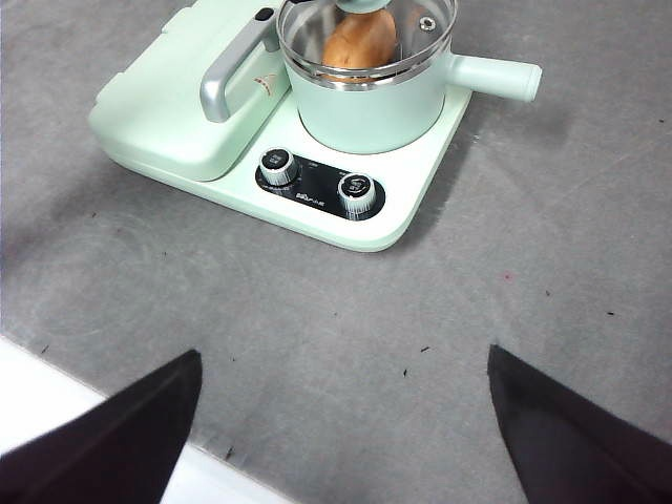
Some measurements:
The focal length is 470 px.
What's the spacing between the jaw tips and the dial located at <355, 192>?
around 12.2 in
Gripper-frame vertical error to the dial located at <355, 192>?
down 1.3 in
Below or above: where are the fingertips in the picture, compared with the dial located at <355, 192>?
below
